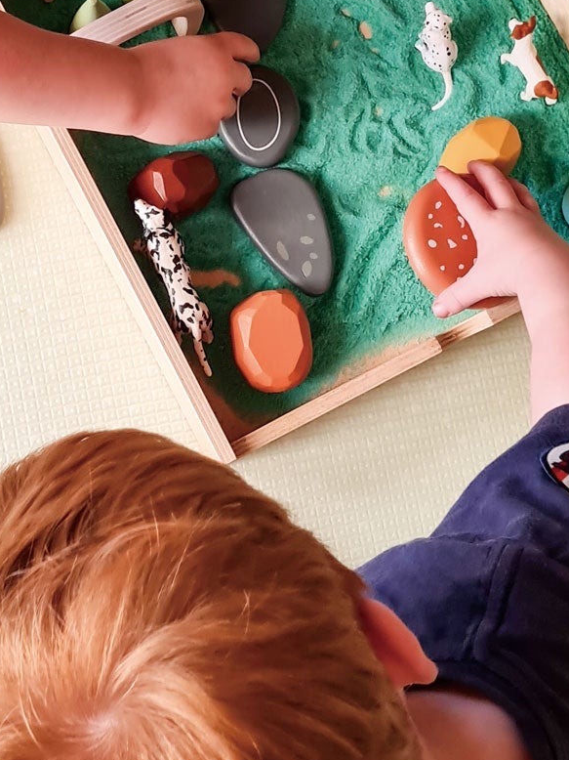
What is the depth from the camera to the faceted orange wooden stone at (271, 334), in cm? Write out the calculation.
Edge pixels: (272, 289), (272, 392)
True size parallel to the image plane ≈ 5.6 cm
Apparent size = 392 - 289 = 103 px
Focal length ≈ 1530 px
Distance from the camera = focal length * true size / apparent size = 1530 * 5.6 / 103 = 83.2 cm
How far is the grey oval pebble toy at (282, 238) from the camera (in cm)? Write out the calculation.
Edge pixels: (245, 178), (327, 290)
True size parallel to the image plane ≈ 7.8 cm
Apparent size = sqrt((327 - 245)^2 + (290 - 178)^2) = 139 px
Distance from the camera = focal length * true size / apparent size = 1530 * 7.8 / 139 = 85.9 cm
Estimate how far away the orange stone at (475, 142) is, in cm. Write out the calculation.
Edge pixels: (442, 153), (521, 153)
True size parallel to the image plane ≈ 4.4 cm
Apparent size = 521 - 442 = 79 px
Distance from the camera = focal length * true size / apparent size = 1530 * 4.4 / 79 = 85.2 cm
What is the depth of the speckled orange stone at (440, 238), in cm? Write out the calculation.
Edge pixels: (412, 197), (463, 273)
True size parallel to the image plane ≈ 5.0 cm
Apparent size = sqrt((463 - 412)^2 + (273 - 197)^2) = 92 px
Distance from the camera = focal length * true size / apparent size = 1530 * 5.0 / 92 = 83.2 cm
